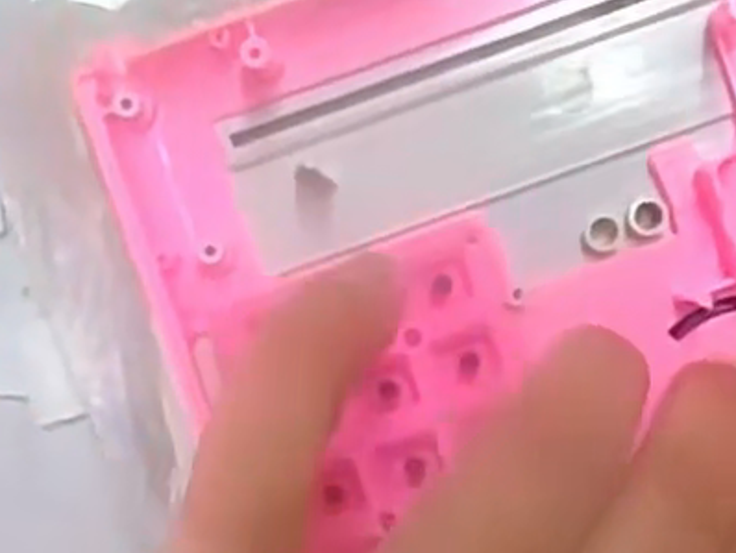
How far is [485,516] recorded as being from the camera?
164 mm

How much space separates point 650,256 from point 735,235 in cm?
1.6

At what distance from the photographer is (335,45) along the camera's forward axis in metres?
0.23

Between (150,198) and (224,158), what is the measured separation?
16mm

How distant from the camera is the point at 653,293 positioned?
224 millimetres

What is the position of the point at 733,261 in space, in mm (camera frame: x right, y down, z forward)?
(66, -3, 219)

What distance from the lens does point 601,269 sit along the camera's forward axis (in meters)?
0.22

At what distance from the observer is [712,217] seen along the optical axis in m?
0.22

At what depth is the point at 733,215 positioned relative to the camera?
0.22m

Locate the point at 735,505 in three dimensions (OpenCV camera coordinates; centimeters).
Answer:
(5.3, 3.3, 17.7)

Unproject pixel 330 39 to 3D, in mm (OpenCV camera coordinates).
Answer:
(-6, -42, 224)

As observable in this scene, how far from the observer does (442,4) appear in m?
0.23

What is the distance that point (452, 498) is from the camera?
16.5cm

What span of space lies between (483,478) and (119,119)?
96 millimetres

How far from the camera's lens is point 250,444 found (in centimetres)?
16.0
